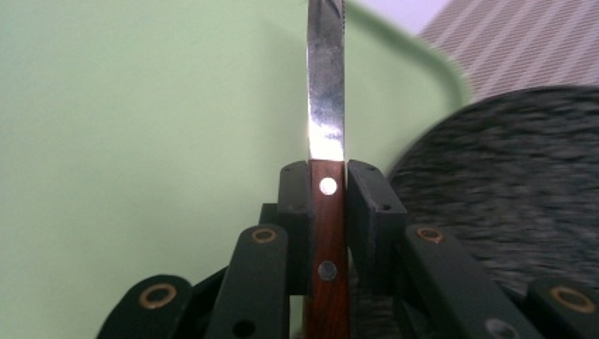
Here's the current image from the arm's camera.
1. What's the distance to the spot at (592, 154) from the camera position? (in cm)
about 13.9 cm
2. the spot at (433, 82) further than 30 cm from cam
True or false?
false
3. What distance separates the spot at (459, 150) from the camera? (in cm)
about 14.0 cm
